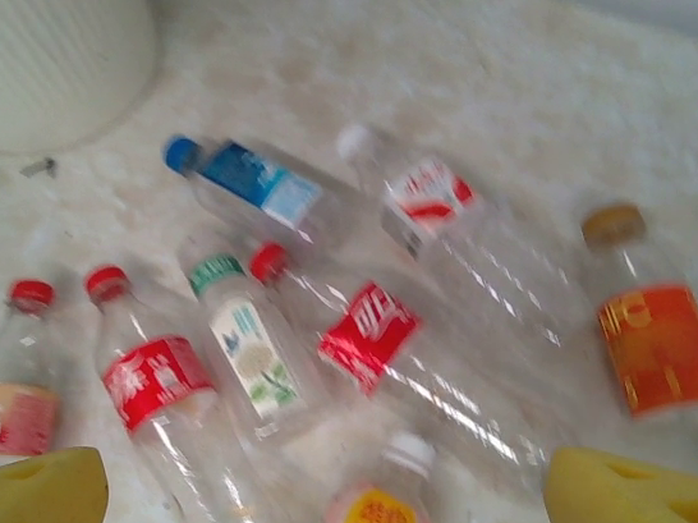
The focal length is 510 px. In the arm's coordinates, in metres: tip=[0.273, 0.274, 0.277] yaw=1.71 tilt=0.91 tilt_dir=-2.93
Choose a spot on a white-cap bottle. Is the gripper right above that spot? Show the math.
White-cap bottle: pixel (426, 200)
Where the gripper would land: (360, 507)
Gap right in the picture ≈ 0.054 m
Gap up in the picture ≈ 0.195 m
Picture right, in the arm's axes = (cos(yaw), sin(yaw)) = (cos(1.71), sin(1.71)) = (-0.139, 0.990)
Picture up, in the arm's axes = (-sin(yaw), cos(yaw)) = (-0.990, -0.139)
Move = gap right * picture right + gap up * picture up = 0.054 * (-0.139, 0.990) + 0.195 * (-0.990, -0.139) = (-0.201, 0.026) m
Target = tip + move = (0.273, 0.274) + (-0.201, 0.026) = (0.072, 0.300) m
Distance to move = sqrt((-0.201)^2 + 0.026^2) = 0.203 m
Lined up (within 0.02 m)? 0.203 >= 0.02, so no
